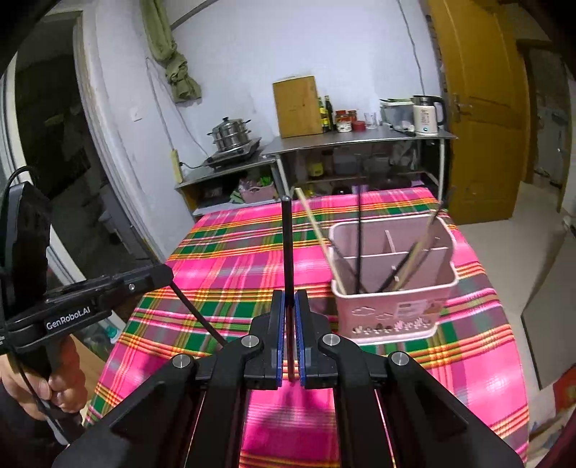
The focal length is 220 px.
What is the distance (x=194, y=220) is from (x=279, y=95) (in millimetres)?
1129

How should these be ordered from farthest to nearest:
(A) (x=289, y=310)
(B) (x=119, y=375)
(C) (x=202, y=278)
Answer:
(C) (x=202, y=278) → (B) (x=119, y=375) → (A) (x=289, y=310)

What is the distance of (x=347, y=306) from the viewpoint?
0.232 metres

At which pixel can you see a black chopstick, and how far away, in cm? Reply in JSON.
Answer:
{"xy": [287, 245], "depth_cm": 10.4}

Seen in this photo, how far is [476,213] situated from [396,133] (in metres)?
0.950

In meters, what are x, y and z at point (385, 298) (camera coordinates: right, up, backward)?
(0.105, -0.059, -0.213)

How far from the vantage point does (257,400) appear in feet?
0.793

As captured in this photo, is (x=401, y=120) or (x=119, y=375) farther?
(x=401, y=120)

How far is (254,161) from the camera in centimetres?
124.8

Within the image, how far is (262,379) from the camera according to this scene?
0.065 metres

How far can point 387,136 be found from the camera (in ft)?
3.533

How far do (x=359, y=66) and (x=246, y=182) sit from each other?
1.180 m

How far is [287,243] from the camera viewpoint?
0.104 meters

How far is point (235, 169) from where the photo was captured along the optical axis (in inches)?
49.41

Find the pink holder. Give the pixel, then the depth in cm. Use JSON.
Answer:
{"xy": [392, 310], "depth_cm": 22.6}

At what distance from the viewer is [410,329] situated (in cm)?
25.0

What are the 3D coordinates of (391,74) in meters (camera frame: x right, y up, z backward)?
(0.745, 1.199, -1.110)

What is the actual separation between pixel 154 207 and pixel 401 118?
169.6 centimetres

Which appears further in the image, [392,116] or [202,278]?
[392,116]
